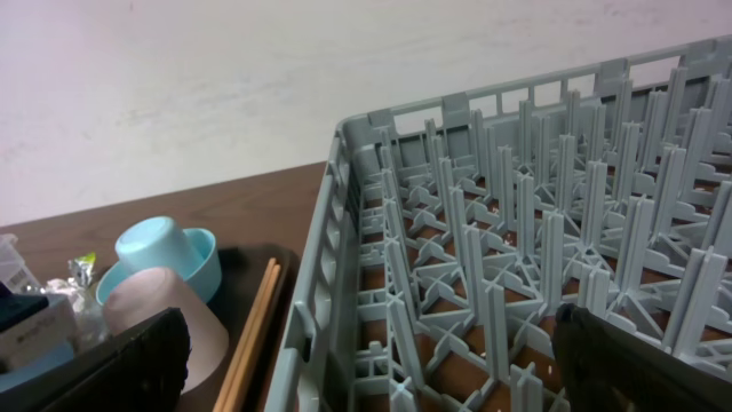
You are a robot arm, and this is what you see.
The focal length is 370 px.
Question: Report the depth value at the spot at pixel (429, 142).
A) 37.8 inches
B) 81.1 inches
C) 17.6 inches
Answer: C

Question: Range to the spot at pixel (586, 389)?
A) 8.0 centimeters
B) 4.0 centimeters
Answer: A

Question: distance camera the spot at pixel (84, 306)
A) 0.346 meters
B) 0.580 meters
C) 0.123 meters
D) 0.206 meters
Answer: A

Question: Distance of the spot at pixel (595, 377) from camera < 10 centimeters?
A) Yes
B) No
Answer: A

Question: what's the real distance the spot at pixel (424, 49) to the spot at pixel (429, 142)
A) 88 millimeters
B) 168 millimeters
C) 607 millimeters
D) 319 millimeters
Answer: B

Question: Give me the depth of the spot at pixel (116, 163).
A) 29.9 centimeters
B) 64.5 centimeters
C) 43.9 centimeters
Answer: B

